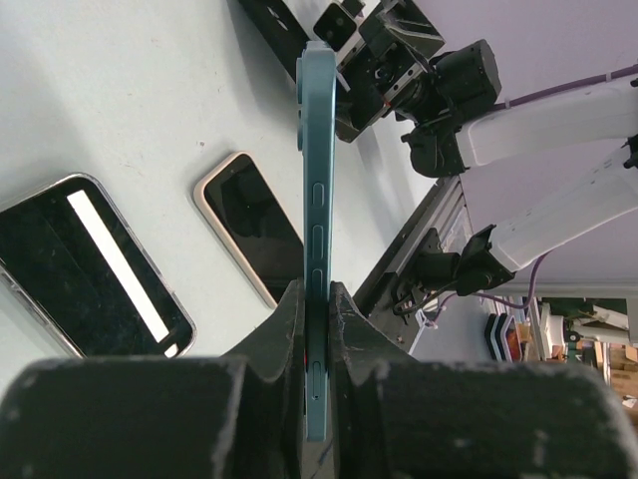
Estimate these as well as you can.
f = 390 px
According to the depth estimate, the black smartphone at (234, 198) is 35 cm from the camera.
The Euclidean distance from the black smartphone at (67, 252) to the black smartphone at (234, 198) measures 14 cm.
